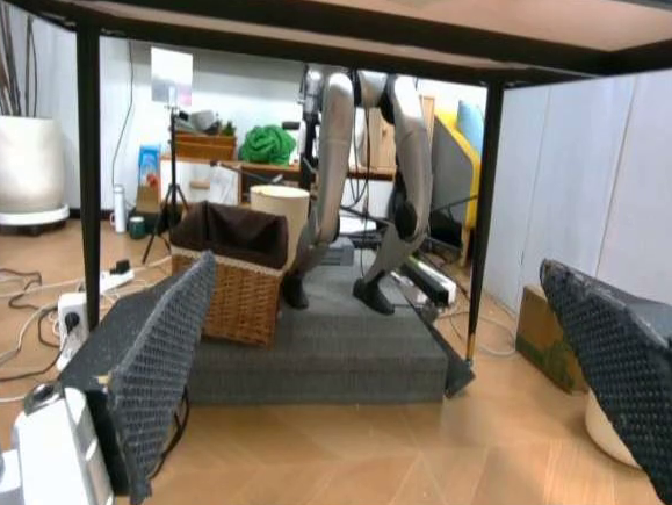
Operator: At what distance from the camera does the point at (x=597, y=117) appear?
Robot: around 1.34 m
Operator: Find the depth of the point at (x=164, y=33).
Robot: around 0.93 m
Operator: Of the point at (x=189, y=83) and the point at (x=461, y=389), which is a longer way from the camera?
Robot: the point at (x=189, y=83)
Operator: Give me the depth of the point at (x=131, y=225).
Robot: around 2.24 m
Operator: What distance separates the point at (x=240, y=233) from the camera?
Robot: around 1.41 m
